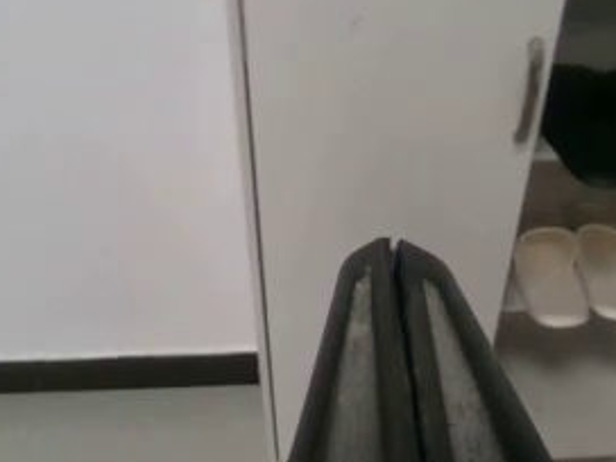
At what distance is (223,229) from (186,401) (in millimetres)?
313

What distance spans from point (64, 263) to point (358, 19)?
0.631 metres

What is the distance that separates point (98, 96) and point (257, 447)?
53.5 cm

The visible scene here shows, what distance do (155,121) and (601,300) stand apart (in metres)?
0.551

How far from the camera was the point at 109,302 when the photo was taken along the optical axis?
1.065 m

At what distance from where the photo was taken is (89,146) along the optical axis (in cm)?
91.5

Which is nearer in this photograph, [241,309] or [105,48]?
[105,48]

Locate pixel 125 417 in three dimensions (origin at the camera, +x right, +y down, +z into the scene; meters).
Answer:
(-0.278, 0.285, 1.123)

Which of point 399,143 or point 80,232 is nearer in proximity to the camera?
point 399,143

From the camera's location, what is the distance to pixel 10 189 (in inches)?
37.29

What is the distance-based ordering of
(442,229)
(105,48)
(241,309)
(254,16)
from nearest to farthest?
(254,16), (442,229), (105,48), (241,309)

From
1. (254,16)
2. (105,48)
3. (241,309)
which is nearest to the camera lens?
(254,16)

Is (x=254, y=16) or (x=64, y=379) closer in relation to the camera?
(x=254, y=16)

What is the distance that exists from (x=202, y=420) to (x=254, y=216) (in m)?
0.580

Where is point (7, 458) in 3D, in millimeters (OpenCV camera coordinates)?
(-439, 333, 1075)

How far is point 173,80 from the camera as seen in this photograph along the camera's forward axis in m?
0.867

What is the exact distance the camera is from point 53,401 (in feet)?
3.768

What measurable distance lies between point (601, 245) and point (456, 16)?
44.5cm

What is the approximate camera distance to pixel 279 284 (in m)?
0.687

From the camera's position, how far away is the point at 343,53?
0.557 meters

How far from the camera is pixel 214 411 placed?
113.1 centimetres

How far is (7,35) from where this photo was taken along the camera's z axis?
0.832 m

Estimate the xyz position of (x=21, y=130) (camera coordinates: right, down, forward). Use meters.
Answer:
(-0.337, -0.116, 0.901)
